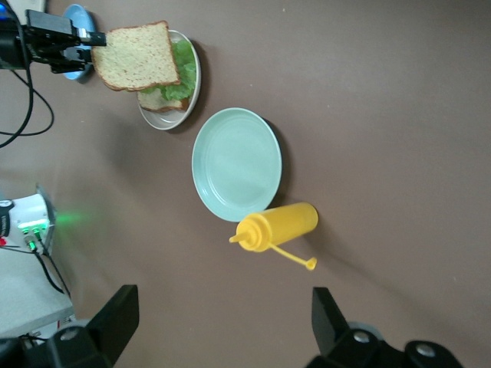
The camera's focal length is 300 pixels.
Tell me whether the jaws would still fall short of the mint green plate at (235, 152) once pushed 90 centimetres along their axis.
nope

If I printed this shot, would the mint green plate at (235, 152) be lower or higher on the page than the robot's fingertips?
higher

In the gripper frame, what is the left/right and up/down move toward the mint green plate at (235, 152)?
left: 0.6 centimetres, up: 7.4 centimetres

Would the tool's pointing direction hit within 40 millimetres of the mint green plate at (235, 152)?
nope

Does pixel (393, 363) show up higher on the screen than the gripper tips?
nope

